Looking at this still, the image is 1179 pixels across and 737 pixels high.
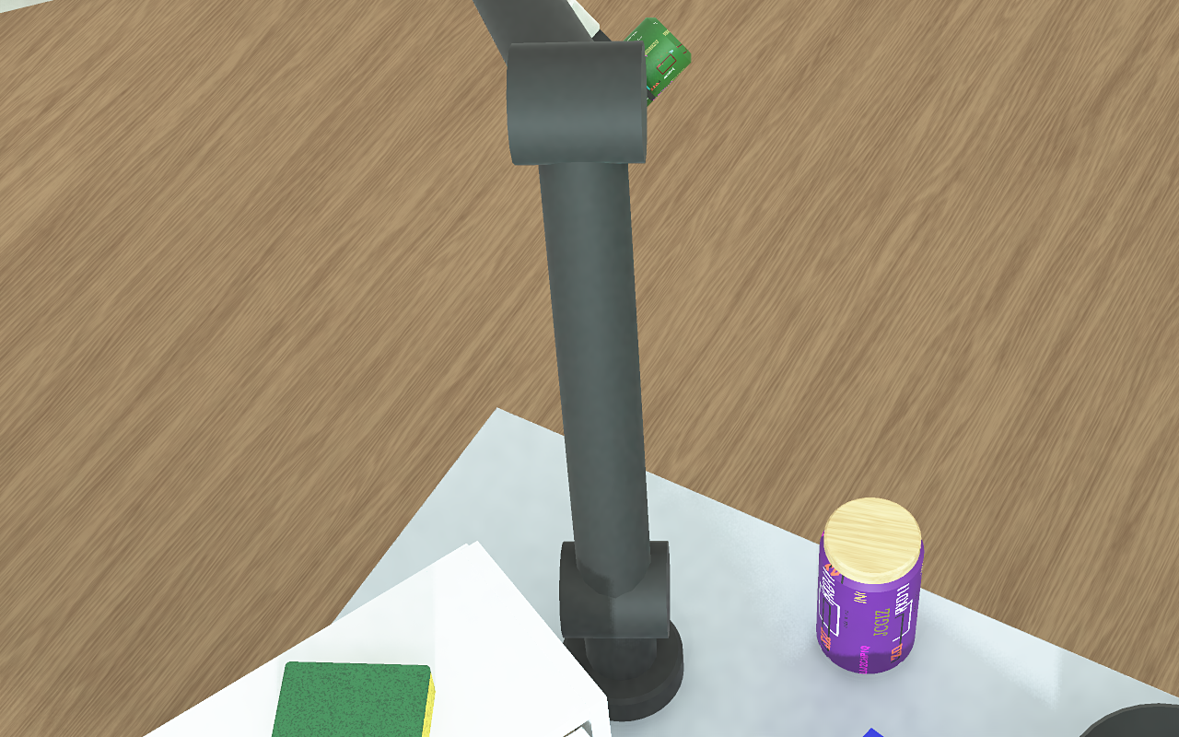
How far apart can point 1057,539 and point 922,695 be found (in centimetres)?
115.7

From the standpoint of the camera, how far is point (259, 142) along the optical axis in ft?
11.286

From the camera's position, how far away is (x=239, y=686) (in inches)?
59.43

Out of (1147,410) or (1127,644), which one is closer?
(1127,644)

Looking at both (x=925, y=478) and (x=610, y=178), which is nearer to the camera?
(x=610, y=178)

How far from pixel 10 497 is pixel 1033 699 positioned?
69.94 inches

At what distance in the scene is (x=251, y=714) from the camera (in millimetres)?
1493

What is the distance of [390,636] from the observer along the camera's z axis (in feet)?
5.019

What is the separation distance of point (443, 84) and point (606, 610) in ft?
6.654

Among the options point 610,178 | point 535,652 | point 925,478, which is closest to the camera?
point 610,178

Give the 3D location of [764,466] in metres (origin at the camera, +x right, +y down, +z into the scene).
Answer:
(0.254, 0.143, 2.926)

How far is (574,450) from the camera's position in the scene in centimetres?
151.2

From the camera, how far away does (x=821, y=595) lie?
168.9 cm

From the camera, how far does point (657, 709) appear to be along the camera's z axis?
5.627ft

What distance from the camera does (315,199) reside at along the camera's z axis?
3.342 metres

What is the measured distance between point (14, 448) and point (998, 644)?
5.867 ft

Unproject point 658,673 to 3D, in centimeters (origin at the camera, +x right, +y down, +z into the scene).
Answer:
(5.8, 25.9, 170.6)

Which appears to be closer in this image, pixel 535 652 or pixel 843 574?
pixel 535 652

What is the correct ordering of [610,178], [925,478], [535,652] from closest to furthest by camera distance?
1. [610,178]
2. [535,652]
3. [925,478]

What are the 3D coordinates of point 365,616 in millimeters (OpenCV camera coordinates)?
(-172, 190, 1542)

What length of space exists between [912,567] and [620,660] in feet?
0.836

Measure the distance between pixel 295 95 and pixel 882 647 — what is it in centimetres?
209.4

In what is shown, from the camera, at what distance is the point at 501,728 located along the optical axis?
1.472m
